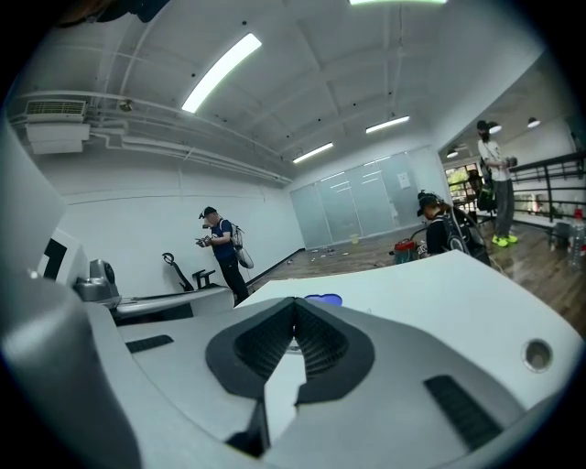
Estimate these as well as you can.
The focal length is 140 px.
(1) What distance separates the point at (342, 282) from the camera? In meters, please. Leave out the unit.
Solution: 0.5
(2) So is the point at (395, 135) further from the camera than 7 metres, would you say? Yes or no?
Solution: No.
(3) distance camera the point at (171, 182)
In meters, please. Leave out the unit.
Solution: 1.9
